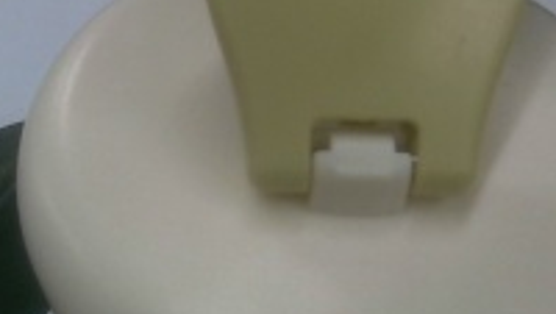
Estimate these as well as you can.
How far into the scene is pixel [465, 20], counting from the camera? 5.2 cm from the camera.
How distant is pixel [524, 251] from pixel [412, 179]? About 1.1 cm, straight-line.
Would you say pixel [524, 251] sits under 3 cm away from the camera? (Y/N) N
